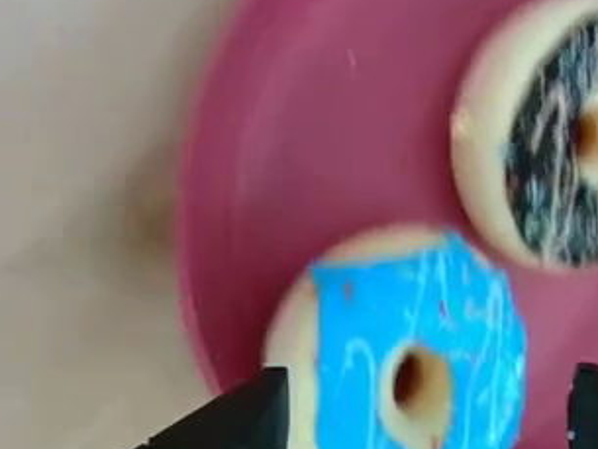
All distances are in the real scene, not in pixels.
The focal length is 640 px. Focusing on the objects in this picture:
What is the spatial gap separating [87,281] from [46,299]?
0.036 ft

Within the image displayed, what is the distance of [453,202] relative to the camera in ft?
0.647

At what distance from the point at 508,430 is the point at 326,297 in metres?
0.068

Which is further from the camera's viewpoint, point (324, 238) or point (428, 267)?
point (324, 238)

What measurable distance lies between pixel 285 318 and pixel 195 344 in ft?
0.087

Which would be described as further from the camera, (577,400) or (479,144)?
(479,144)

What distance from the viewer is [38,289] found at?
166 mm

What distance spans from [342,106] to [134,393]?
0.099 m

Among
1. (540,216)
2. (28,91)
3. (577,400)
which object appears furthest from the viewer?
(540,216)

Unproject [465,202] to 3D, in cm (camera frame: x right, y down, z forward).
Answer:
(5.0, -0.6, 18.8)

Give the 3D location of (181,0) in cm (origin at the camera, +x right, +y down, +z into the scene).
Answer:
(-2.9, -5.5, 16.5)

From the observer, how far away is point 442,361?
0.533 ft

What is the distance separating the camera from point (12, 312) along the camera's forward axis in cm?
16.5

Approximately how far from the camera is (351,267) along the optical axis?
15.6cm

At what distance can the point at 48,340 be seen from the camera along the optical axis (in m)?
0.169

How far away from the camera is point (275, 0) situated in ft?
0.538

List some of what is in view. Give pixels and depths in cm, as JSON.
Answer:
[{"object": "blue-iced donut", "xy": [397, 397], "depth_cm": 16.8}, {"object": "chocolate donut", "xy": [579, 126], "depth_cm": 17.8}, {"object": "red plate", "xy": [287, 157], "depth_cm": 17.4}]

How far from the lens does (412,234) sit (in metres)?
0.165
